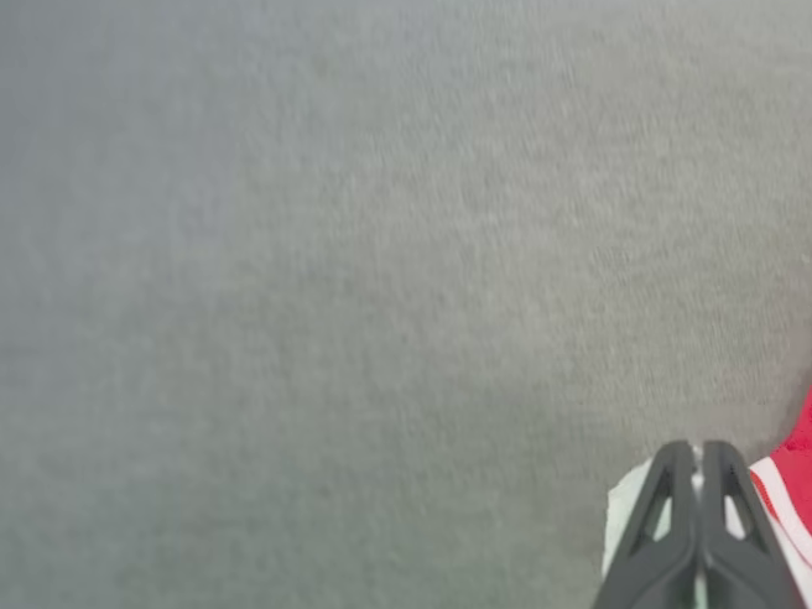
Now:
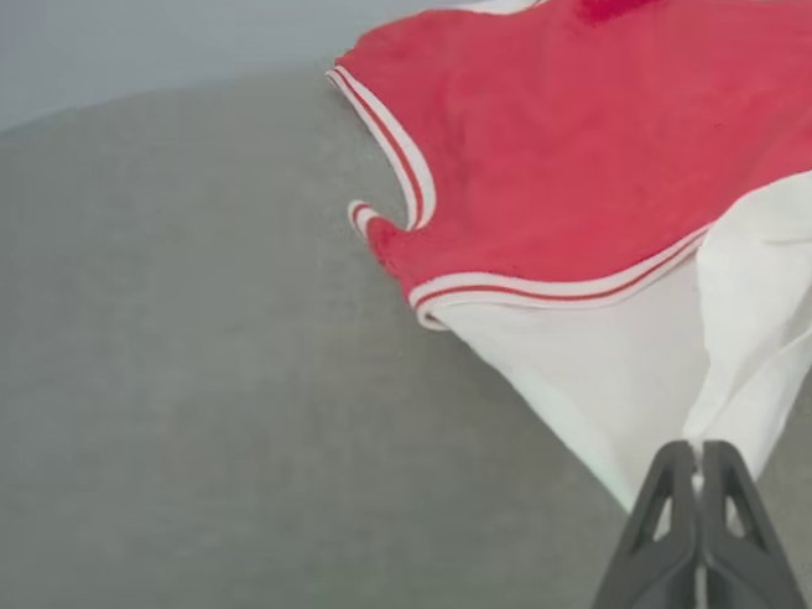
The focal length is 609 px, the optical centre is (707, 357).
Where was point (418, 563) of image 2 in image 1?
[339, 573]
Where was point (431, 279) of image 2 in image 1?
moved
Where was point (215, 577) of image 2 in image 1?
[87, 559]
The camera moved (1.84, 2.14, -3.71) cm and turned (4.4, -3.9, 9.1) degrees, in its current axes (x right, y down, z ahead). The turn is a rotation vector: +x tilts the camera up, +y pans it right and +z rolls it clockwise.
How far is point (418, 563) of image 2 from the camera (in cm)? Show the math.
In image 1: (339, 573)
Lens distortion: small
Without the rotation = (339, 573) rotated by (-4.4, 3.9, -9.1) degrees = (424, 671)
Disparity in y = 671 − 563 = 108 px
Pixels from centre = 671 − 357 = 314 px
Depth = (focal length × move down − pixels from centre × move ahead) ÷ disparity = (609 × 2.14 − 314 × (-3.71)) ÷ 108 = (1303.26 − (-1164.94)) ÷ 108 = 2468.2 ÷ 108 = 22.9 cm
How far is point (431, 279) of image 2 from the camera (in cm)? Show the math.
In image 1: it moved, so can't triangulate
Estimated depth ≈ 25.9 cm
